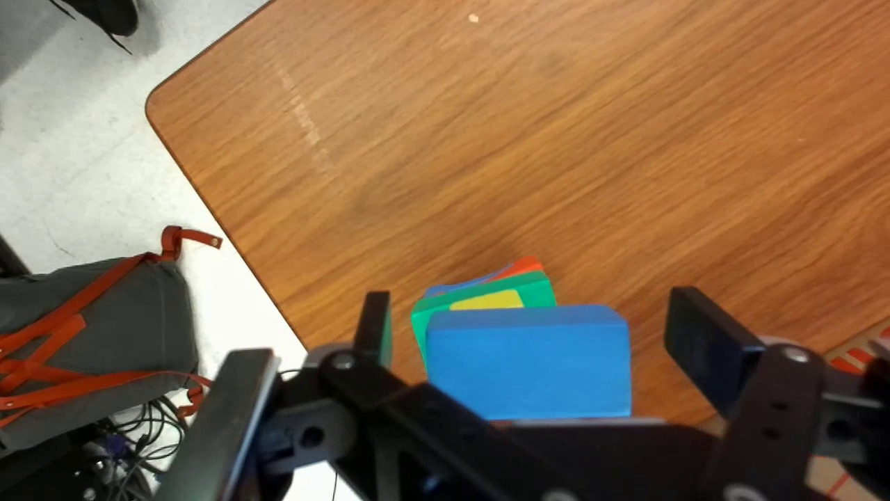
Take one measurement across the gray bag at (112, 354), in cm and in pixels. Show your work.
Actual size ≈ 27.5 cm
Opposite edges: (85, 264), (128, 407)
Size in the image = √((128 − 85)² + (407 − 264)²) = 149 px
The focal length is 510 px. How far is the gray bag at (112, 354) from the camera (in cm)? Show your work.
Depth = focal length × actual size / size in the image = 510 × 27.5 / 149 = 94.1 cm
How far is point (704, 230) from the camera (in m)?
0.287
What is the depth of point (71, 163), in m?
1.027
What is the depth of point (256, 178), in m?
0.297
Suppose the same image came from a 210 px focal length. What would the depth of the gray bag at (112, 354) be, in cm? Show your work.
Depth = focal length × actual size / size in the image = 210 × 27.5 / 149 = 38.8 cm
